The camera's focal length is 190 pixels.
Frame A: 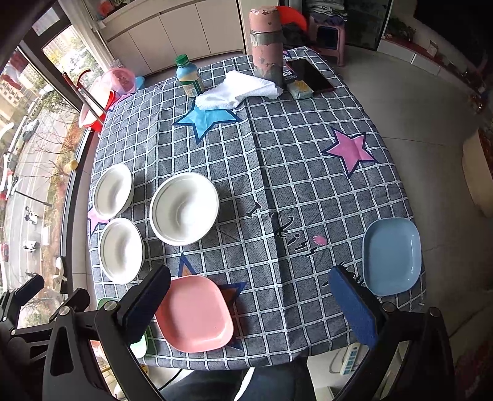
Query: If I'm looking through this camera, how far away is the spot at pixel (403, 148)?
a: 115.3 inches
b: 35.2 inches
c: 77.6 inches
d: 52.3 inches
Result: b: 35.2 inches
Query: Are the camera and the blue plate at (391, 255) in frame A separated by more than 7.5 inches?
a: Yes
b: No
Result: a: Yes
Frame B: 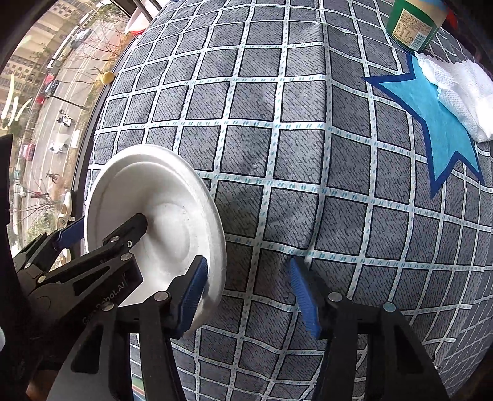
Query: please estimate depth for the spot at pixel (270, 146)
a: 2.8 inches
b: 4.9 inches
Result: b: 4.9 inches
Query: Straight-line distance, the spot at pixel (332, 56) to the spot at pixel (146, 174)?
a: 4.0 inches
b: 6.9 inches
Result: b: 6.9 inches
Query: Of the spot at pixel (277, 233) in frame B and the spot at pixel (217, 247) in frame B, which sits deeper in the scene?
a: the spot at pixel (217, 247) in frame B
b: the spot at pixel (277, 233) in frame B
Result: b: the spot at pixel (277, 233) in frame B
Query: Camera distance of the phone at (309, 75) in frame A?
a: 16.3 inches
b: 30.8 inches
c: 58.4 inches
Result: a: 16.3 inches
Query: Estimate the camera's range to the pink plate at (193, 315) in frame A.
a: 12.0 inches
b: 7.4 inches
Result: a: 12.0 inches
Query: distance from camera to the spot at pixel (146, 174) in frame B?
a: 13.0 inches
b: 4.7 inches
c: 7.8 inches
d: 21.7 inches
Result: b: 4.7 inches
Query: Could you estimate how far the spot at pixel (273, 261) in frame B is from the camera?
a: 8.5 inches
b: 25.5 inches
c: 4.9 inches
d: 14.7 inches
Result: c: 4.9 inches
